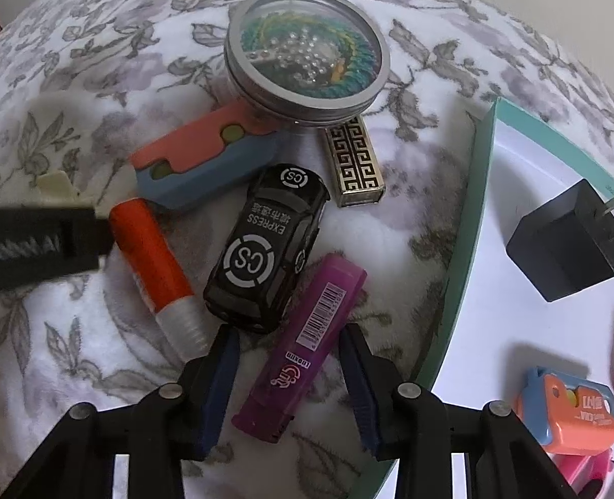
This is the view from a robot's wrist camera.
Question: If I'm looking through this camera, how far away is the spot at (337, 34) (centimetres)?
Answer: About 11.4 cm

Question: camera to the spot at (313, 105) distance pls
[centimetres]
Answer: About 10.4 cm

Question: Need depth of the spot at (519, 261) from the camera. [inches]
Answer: About 5.1 in

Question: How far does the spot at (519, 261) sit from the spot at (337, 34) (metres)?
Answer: About 0.136 m

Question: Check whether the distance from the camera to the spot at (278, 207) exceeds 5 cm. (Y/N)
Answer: Y

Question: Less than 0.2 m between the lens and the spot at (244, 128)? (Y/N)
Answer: Y

